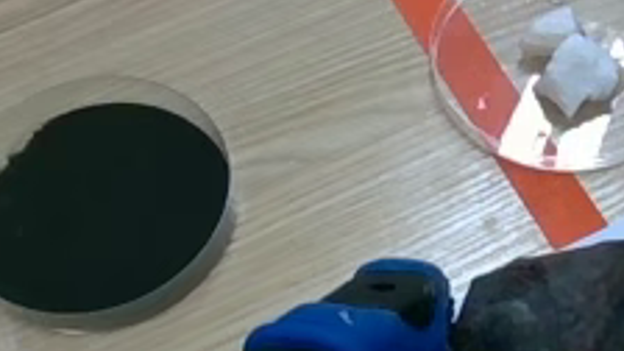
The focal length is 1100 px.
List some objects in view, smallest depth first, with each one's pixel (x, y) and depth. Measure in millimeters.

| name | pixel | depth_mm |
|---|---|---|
| white chunk | [578, 73] | 359 |
| white chunk | [544, 34] | 369 |

